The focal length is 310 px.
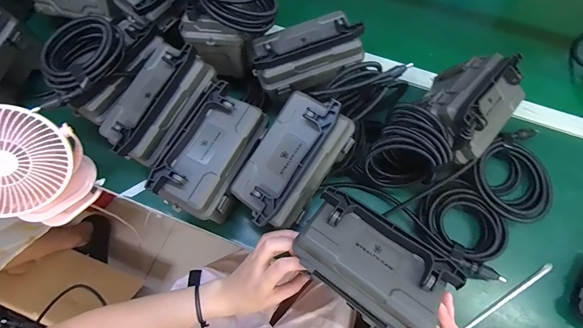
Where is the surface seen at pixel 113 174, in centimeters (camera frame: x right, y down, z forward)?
(-30.2, 1.7, 52.8)

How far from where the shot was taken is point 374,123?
1.705 feet

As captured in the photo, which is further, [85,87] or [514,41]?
[514,41]

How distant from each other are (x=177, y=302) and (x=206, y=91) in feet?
0.982

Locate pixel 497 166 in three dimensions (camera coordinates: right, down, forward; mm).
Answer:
(358, 3, 535)

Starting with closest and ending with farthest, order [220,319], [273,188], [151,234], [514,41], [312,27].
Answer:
[273,188] < [312,27] < [220,319] < [514,41] < [151,234]

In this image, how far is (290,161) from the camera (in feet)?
1.304

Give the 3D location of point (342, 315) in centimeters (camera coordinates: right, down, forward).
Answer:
(10.9, 32.0, 66.6)

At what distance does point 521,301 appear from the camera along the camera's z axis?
1.500 feet

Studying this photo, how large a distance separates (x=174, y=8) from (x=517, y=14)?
100.6 cm

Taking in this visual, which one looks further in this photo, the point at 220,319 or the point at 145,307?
the point at 220,319

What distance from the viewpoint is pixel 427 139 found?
0.427m

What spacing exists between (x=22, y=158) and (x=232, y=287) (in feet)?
1.103

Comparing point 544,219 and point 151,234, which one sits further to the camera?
point 151,234

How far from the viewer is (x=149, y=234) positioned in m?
1.173

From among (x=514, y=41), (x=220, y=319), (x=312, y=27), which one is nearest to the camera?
(x=312, y=27)

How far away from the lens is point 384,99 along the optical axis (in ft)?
1.830

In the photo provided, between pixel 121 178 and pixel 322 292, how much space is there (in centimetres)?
47.8

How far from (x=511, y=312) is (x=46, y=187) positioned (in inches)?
27.49

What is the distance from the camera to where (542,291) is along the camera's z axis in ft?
1.514

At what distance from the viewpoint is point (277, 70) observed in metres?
0.471

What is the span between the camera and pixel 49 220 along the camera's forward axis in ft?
1.663

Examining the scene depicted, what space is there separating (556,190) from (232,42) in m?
0.585
